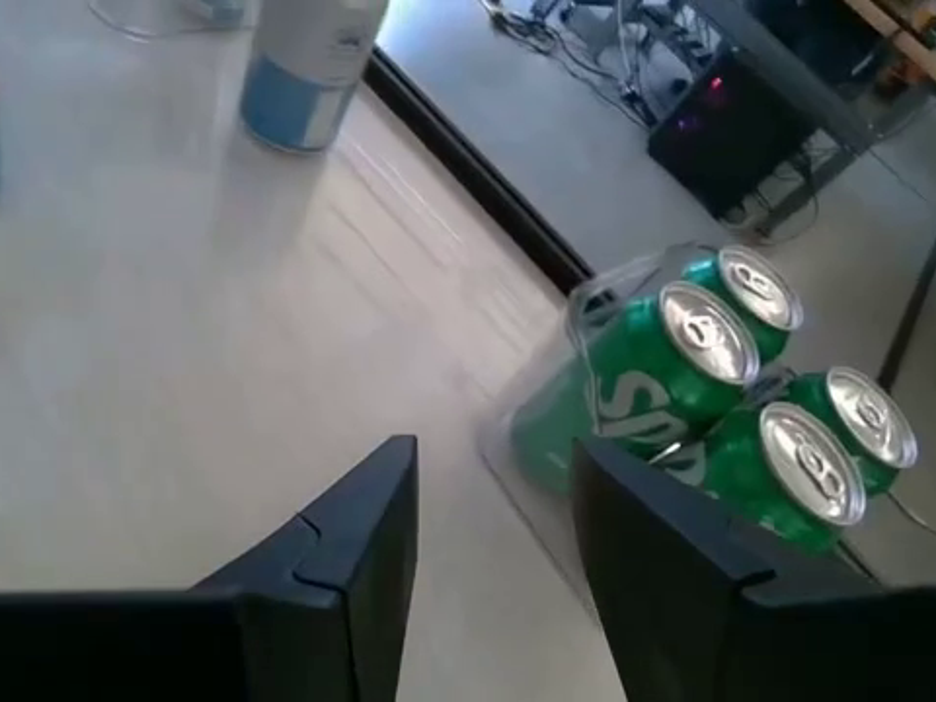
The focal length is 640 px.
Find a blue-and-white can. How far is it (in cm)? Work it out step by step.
Position in the image: (316, 32)
Opposite edges: (252, 52), (357, 81)
Size in pixels = √((357 − 252)² + (81 − 52)²) = 109 px
True size ≈ 6.3 cm
Distance = focal length × true size ÷ size in pixels = 640 × 6.3 ÷ 109 = 37.0 cm
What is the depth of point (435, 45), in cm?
262.4
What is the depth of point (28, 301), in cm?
28.3
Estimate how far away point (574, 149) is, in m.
2.628
